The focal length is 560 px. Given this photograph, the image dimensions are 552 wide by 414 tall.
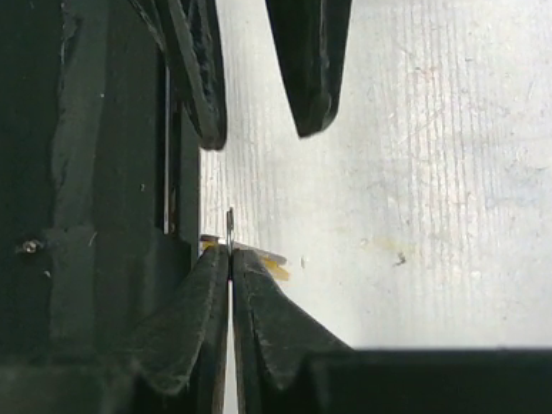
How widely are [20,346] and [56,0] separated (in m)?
0.212

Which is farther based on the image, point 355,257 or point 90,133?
point 90,133

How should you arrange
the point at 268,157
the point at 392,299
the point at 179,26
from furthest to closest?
the point at 268,157 → the point at 392,299 → the point at 179,26

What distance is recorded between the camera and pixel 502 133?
29.5 cm

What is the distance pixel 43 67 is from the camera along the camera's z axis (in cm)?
33.6

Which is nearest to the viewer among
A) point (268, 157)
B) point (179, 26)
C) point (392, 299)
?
point (179, 26)

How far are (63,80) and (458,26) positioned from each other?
0.231 meters

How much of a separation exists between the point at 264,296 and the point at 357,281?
0.194 meters

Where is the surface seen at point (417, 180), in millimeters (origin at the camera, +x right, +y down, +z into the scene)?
(73, -14, 297)

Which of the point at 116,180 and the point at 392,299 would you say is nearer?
the point at 392,299

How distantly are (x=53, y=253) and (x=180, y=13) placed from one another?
254 millimetres

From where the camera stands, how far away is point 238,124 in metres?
0.315

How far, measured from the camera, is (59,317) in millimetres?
311

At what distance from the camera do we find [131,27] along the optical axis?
332mm

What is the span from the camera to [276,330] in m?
0.089

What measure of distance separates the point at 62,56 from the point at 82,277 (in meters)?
0.137

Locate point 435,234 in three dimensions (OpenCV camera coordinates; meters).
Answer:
(0.081, 0.014, 0.292)

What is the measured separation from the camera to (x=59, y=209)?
321 mm

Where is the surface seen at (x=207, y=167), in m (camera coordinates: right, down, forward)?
(-0.039, -0.022, 0.314)

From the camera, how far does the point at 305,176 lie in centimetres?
30.5

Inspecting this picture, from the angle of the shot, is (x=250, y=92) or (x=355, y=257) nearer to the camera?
(x=355, y=257)

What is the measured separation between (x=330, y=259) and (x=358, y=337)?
1.65 inches

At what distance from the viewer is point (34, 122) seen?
0.331 meters
